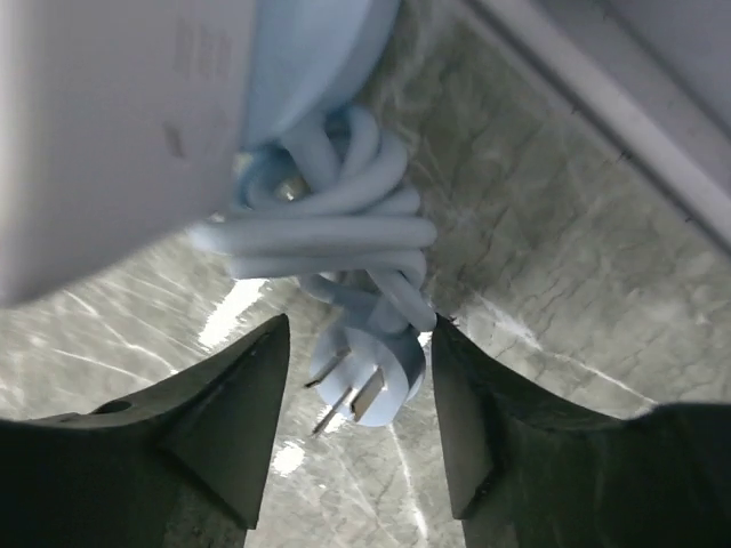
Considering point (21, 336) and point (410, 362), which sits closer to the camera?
point (410, 362)

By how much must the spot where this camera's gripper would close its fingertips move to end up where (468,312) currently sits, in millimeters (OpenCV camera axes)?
(37, -5, 4)

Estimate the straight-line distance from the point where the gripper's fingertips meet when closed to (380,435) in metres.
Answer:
0.06

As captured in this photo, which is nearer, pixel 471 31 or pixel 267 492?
pixel 471 31

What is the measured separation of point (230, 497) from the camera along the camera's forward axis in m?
0.09

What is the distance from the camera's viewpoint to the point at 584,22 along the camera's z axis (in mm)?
113

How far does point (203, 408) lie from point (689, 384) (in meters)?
0.16

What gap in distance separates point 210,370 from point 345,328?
0.04 meters

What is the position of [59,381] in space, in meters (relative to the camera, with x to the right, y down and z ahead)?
(-0.132, 0.046, 0.186)

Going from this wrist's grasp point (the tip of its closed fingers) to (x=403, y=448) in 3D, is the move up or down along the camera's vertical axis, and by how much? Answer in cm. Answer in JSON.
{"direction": "down", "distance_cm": 5.3}

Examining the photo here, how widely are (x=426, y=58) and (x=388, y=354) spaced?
8.2 cm

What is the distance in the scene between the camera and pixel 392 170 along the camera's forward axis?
0.350 ft

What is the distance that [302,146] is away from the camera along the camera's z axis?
0.10 metres

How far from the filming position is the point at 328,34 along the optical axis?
0.301 feet

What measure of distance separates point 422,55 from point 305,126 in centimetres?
4.3

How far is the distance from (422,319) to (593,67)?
0.08m

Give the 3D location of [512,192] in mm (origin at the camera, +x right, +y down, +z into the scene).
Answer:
(41, -24, 134)

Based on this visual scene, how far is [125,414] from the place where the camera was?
0.07 m

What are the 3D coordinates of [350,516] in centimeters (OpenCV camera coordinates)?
(-1.1, 11.2, 20.4)

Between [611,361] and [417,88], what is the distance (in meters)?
0.11

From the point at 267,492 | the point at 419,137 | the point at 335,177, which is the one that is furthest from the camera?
the point at 267,492

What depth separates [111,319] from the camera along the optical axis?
0.556 feet

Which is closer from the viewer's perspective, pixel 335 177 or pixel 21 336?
pixel 335 177

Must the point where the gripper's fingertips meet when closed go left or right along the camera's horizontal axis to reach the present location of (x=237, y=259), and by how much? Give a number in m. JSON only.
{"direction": "left", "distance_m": 0.026}

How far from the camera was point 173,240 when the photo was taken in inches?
5.98

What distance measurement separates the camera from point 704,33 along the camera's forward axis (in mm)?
110

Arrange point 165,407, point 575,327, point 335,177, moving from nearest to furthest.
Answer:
point 165,407 → point 335,177 → point 575,327
